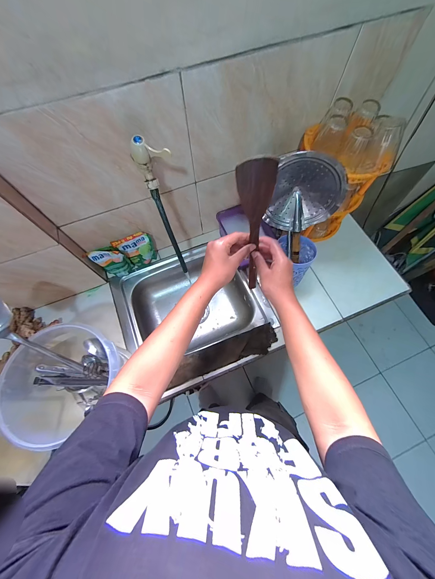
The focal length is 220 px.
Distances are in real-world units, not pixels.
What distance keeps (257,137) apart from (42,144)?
0.496m

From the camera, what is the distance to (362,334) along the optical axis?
1.526 meters

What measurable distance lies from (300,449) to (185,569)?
0.224 metres

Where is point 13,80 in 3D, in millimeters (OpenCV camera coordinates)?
(-316, -326, 340)

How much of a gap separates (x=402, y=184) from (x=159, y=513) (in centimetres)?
170.1

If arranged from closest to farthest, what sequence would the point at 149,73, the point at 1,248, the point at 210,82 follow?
the point at 149,73, the point at 210,82, the point at 1,248

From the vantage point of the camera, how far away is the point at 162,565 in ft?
0.544

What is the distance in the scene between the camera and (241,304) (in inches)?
33.82

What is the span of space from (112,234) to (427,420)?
6.626 ft

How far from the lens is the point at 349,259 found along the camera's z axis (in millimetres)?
827

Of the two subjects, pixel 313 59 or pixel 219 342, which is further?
pixel 219 342

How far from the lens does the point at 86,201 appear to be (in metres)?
0.564

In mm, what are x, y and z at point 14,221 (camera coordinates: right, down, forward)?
(-431, -144, 465)

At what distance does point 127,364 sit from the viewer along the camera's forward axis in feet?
1.239

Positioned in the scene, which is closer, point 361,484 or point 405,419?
point 361,484

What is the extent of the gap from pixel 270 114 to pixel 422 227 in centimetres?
145.4

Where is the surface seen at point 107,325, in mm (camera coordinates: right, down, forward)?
(-379, 124, 754)

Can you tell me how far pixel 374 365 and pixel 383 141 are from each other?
1.478 meters

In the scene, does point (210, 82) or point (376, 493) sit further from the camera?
point (210, 82)

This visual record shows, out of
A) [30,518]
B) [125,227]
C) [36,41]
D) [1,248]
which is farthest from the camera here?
[125,227]

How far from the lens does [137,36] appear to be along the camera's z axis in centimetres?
35.4

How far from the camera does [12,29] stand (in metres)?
0.304

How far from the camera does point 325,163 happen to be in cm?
51.5
